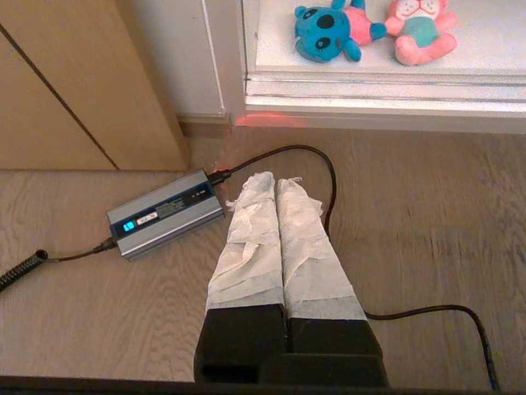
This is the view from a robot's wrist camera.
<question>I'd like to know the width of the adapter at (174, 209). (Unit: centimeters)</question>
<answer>Approximately 11.1 cm.</answer>
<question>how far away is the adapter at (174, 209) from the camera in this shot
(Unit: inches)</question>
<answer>It's about 29.6 in away.</answer>
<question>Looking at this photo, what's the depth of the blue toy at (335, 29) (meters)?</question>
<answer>Maybe 0.759 m.</answer>
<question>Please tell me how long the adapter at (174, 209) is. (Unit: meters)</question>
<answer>That's around 0.225 m.</answer>
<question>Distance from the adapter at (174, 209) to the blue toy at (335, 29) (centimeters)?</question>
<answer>Around 51.3 cm.</answer>
